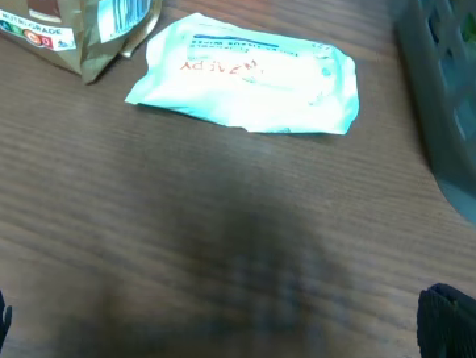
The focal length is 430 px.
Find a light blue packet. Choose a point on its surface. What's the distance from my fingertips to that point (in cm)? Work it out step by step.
Where the fingertips would meet: at (206, 306), depth: about 9.5 cm
Light blue packet: at (262, 82), depth: about 23.5 cm
Ahead = object depth - fingertip depth = 23.5 - 9.5 = 14.0 cm
Right of the fingertips: about 2.9 cm
Down from the fingertips: about -7.4 cm
Total distance = sqrt(ahead^2 + right^2 + down^2) = sqrt(14.0^2 + 2.9^2 + (-7.4)^2) = 16.1 cm
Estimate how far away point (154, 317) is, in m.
0.19
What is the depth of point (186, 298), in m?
0.19
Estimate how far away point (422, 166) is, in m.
0.25
